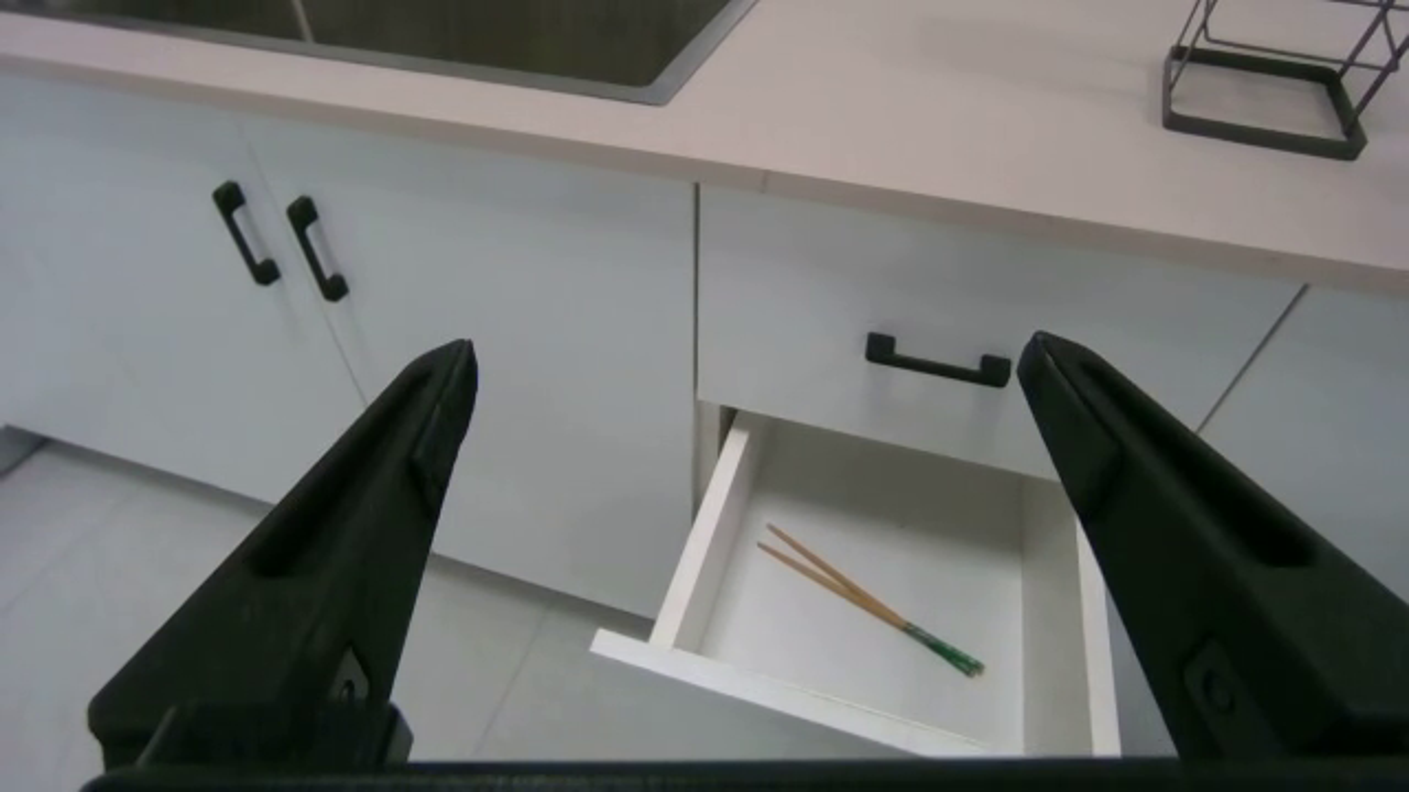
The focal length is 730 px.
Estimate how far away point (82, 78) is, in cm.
57.9
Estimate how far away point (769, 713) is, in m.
0.47
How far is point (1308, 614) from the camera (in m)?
0.07
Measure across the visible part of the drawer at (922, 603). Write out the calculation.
True size ≈ 32.4 cm
Edge pixels: (685, 550), (1108, 646)
Size in the image = √((1108 - 685)² + (646 - 550)²) = 434 px
